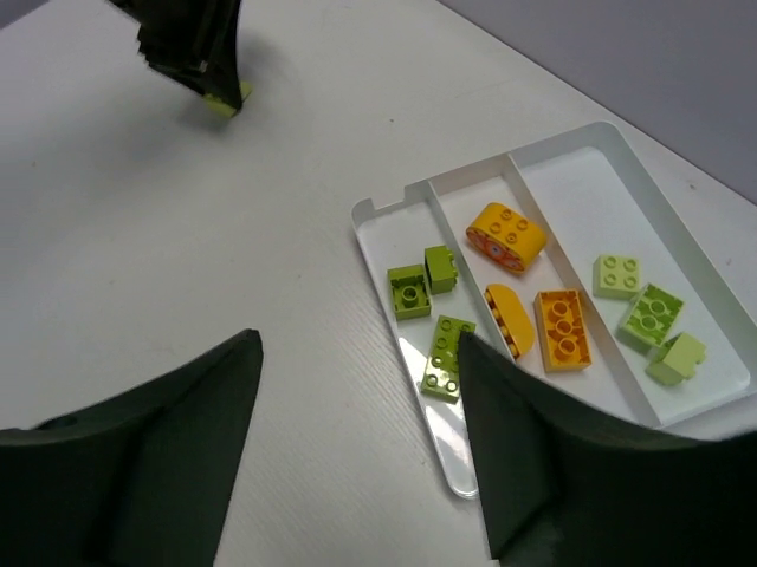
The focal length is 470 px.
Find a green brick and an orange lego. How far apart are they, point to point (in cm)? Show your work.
Green brick: at (616, 272), depth ≈ 39.2 cm
Orange lego: at (558, 307), depth ≈ 38.6 cm
Offset in the image plane ≈ 6.0 cm
Depth offset = 39.2 - 38.6 = 0.6 cm
Total distance = sqrt(offset in the image plane^2 + depth offset^2) = sqrt(6.0^2 + 0.6^2) = 6.0 cm
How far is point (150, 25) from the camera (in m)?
0.408
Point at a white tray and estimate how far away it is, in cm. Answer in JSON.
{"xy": [580, 182], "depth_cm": 44.7}
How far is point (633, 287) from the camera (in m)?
0.384
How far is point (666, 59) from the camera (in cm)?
40.2
